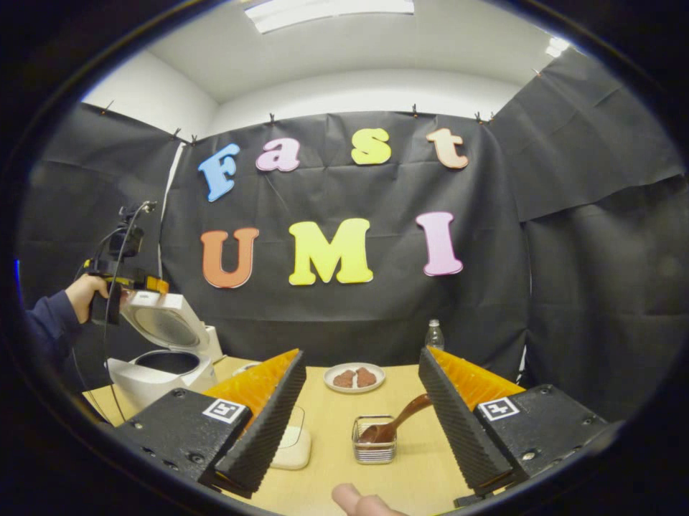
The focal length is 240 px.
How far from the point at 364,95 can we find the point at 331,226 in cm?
110.9

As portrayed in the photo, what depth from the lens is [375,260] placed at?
37.23 inches

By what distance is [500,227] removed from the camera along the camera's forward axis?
877mm

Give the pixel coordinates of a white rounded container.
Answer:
[293, 444]

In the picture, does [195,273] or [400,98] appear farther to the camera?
[400,98]

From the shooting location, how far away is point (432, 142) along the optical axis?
1.003m

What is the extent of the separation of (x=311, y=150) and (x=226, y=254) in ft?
2.321

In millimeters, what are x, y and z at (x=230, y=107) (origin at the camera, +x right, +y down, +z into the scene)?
(-1078, -1560, 1456)

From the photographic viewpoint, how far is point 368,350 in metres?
0.875

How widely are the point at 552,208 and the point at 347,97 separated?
141.6 centimetres

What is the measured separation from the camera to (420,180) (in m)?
0.965

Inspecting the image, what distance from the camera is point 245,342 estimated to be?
89.7cm

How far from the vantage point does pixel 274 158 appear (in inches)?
40.94

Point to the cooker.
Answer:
(160, 370)

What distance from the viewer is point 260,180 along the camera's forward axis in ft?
3.401

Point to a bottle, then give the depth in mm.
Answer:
(433,335), 648 mm

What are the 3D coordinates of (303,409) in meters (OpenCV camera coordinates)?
(-0.120, 0.459, 0.485)

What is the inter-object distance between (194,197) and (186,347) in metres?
0.849

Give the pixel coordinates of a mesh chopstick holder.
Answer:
(374, 438)

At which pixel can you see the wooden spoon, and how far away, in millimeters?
[416, 406], 266 millimeters

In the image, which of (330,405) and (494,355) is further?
(494,355)

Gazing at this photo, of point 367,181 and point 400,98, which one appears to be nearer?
point 367,181
